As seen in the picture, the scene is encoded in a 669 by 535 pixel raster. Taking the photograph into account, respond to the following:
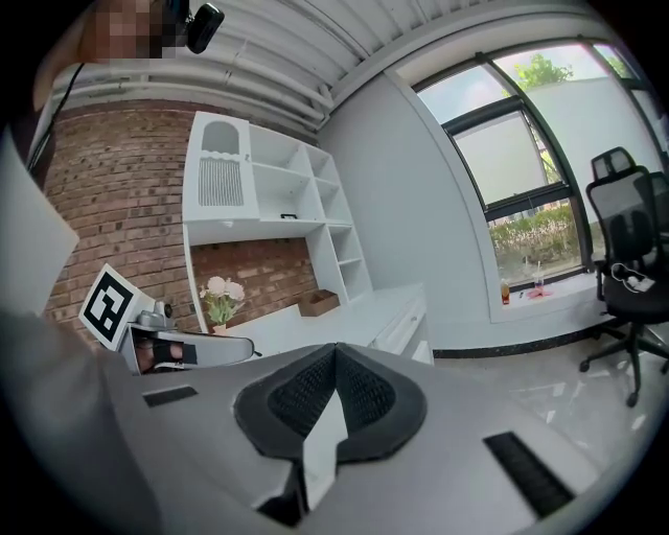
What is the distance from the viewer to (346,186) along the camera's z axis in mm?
1535

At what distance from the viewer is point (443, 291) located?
1.09 meters

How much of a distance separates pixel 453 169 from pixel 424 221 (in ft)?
1.47

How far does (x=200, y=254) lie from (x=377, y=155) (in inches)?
61.56

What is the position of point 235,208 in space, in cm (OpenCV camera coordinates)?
(-41.4, -23.5, 56.7)

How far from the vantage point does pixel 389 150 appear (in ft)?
3.87

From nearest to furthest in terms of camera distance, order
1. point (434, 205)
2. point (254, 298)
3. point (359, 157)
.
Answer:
point (254, 298)
point (434, 205)
point (359, 157)

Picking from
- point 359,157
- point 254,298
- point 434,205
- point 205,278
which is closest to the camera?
point 205,278

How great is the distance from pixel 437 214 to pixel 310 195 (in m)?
0.93

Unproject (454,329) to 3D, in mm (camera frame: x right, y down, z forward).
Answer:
(947, 516, 1048)

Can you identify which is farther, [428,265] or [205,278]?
[428,265]

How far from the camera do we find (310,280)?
1173 millimetres

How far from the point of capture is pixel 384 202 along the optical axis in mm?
1308

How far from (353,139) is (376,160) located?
40.1 centimetres

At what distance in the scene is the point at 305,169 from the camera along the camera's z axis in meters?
0.98

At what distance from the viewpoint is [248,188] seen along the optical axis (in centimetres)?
62.0

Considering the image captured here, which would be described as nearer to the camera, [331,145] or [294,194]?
[294,194]

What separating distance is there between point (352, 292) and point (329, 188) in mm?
833

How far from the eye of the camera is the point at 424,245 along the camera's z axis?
114.2cm

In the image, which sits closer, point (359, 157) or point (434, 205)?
point (434, 205)

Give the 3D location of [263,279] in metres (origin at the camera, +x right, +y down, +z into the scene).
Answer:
(-0.444, 0.086, 0.919)

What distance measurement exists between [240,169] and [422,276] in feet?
4.55

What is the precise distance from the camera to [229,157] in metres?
0.57
